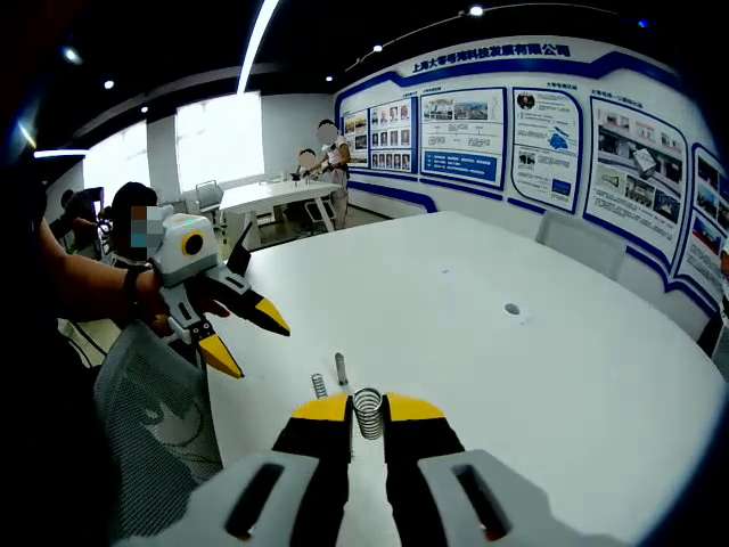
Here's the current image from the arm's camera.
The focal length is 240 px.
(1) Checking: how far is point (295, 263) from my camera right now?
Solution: 69.0 cm
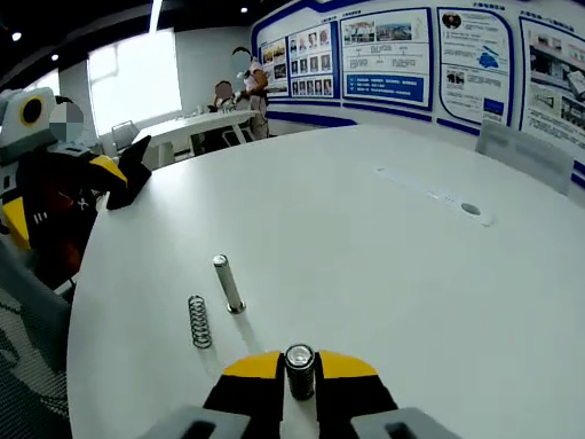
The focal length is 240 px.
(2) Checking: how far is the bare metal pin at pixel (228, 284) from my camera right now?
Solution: 18.4 cm
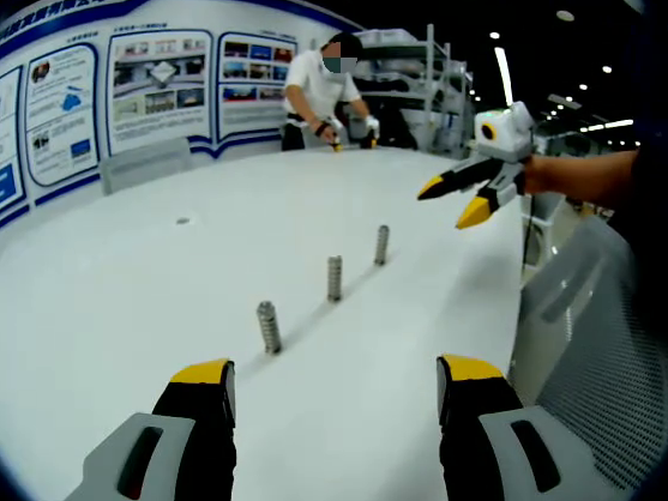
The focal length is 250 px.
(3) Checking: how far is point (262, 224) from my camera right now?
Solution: 47.5 cm
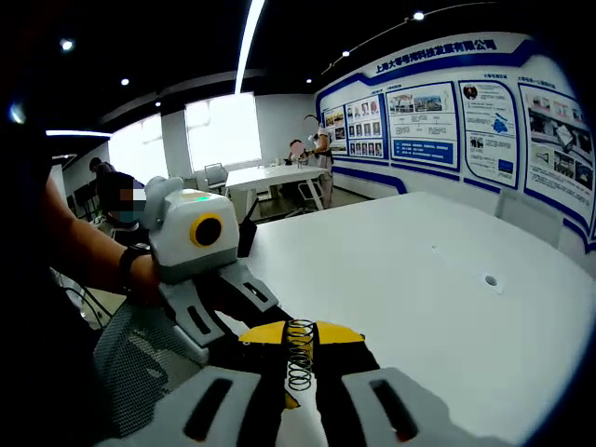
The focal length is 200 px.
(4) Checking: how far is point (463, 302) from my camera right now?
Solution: 28.0 cm
